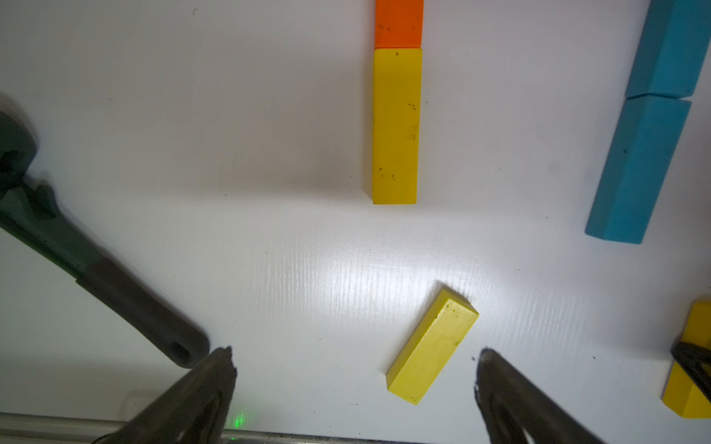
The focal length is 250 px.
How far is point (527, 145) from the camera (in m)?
0.176
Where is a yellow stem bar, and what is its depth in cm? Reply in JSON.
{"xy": [395, 127], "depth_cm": 16.0}
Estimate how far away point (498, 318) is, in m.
0.202
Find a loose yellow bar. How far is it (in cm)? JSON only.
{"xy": [430, 346], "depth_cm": 19.1}
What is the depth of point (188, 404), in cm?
7.0
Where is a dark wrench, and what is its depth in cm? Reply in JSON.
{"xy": [115, 292], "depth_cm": 18.2}
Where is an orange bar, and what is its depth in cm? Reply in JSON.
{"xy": [398, 23], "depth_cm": 14.9}
